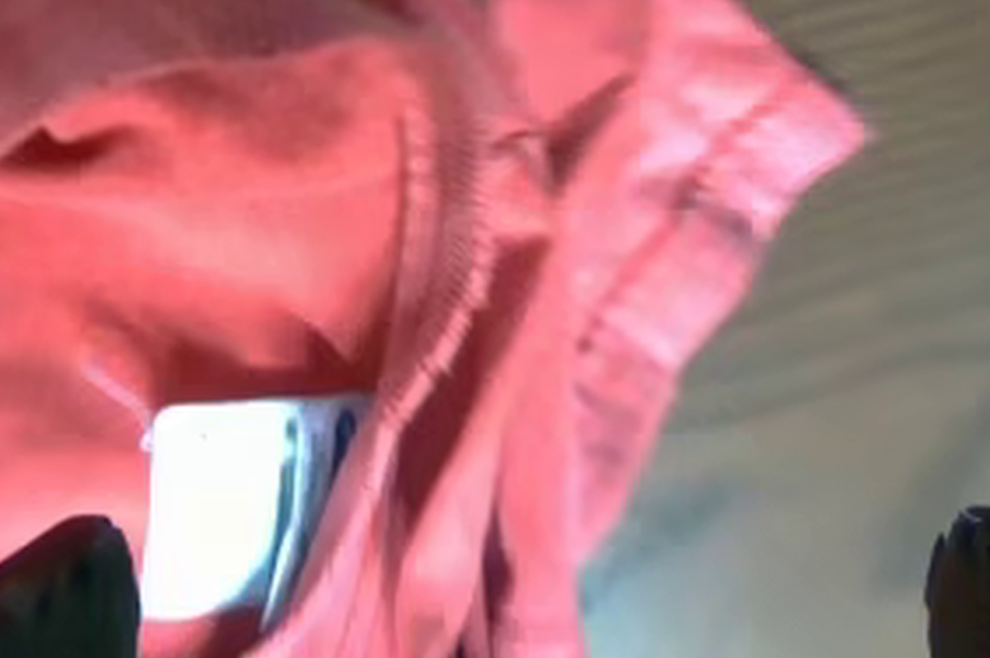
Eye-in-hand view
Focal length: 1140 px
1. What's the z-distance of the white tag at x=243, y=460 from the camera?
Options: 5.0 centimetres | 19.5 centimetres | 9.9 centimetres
19.5 centimetres
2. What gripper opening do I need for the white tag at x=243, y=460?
2.9 centimetres
